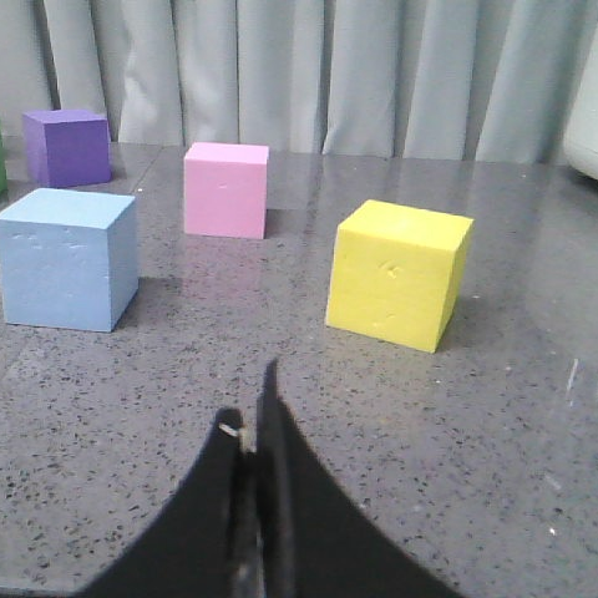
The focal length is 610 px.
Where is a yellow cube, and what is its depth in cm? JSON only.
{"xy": [400, 254], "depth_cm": 31.6}
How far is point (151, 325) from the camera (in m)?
0.343
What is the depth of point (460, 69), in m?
0.713
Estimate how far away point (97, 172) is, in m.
0.586
